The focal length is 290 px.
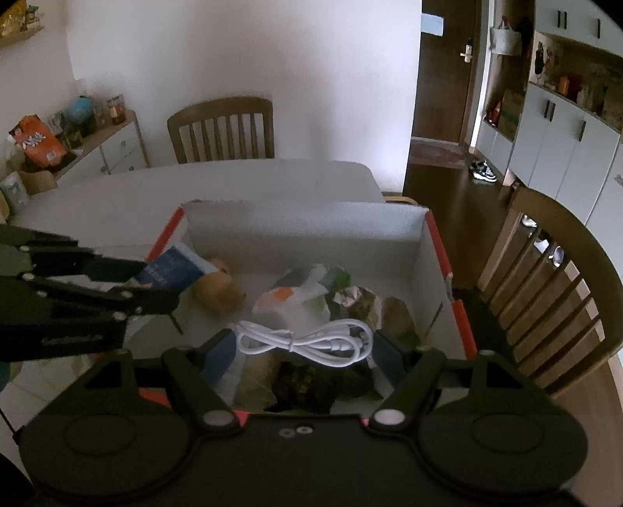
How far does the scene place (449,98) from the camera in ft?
7.496

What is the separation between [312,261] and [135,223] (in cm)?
36.4

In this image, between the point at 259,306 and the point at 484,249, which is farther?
the point at 484,249

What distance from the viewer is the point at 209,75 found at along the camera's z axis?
3.251ft

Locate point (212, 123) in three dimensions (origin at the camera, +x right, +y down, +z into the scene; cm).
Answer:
(-40.8, -62.4, 110.4)

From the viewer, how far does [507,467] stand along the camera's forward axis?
0.110 feet

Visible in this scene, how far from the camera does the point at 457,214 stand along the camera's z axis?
5.823ft

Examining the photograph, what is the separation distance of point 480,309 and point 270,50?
3.897ft

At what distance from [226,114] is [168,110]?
12.30 inches

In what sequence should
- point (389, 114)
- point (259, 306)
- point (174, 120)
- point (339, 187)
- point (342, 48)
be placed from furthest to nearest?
point (389, 114) > point (174, 120) > point (342, 48) > point (339, 187) > point (259, 306)

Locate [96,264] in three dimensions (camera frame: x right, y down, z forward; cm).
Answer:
(-15.1, -0.2, 17.0)

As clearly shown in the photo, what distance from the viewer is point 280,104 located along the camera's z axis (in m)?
1.100

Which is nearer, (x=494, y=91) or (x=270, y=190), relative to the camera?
(x=270, y=190)

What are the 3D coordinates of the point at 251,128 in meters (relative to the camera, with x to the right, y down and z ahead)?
(-0.234, -0.596, 1.133)

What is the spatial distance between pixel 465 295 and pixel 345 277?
599mm

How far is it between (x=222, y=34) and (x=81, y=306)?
124.1 centimetres

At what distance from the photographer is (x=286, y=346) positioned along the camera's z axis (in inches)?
5.60

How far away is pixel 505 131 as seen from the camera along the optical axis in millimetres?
1860

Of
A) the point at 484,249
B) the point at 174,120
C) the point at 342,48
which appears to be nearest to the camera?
the point at 342,48

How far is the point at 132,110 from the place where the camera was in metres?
1.066

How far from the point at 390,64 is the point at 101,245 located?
1.175 metres

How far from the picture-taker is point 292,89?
41.27 inches

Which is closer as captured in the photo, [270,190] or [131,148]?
[270,190]
